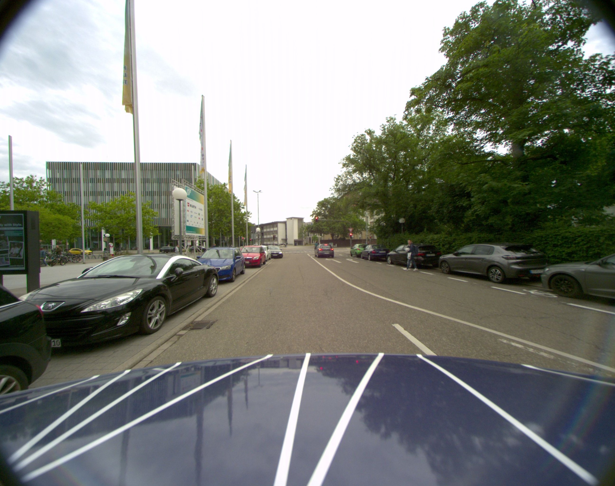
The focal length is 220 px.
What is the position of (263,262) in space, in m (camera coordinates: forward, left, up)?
(15.91, 3.34, -1.22)

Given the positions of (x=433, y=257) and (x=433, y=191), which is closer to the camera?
(x=433, y=257)

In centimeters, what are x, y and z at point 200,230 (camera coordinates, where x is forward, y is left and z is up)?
(1522, 763, 104)

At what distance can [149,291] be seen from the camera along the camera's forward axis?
3.96m

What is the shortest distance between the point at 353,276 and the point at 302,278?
95.9 inches

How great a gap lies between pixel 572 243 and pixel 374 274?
7.20 meters

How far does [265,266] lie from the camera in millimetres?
16851

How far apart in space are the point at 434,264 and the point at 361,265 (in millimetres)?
4579

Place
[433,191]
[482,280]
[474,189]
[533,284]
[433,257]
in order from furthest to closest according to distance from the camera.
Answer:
[433,191]
[433,257]
[474,189]
[482,280]
[533,284]

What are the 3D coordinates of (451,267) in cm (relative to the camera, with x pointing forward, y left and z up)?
(986, -650, -98)

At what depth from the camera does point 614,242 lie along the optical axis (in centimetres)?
686

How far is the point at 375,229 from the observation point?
28.5 meters

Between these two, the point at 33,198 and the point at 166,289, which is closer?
the point at 166,289

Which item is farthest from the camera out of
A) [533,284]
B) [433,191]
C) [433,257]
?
[433,191]

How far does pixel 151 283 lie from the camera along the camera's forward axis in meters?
4.18

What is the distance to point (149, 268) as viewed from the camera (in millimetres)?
5342

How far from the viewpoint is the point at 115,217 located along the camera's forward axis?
1346 inches

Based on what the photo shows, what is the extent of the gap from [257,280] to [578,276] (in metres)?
10.4

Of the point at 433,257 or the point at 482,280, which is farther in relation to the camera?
the point at 433,257

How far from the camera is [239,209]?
37263mm

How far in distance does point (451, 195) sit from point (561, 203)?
442cm

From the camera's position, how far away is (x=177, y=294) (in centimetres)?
462

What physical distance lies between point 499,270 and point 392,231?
1643 centimetres
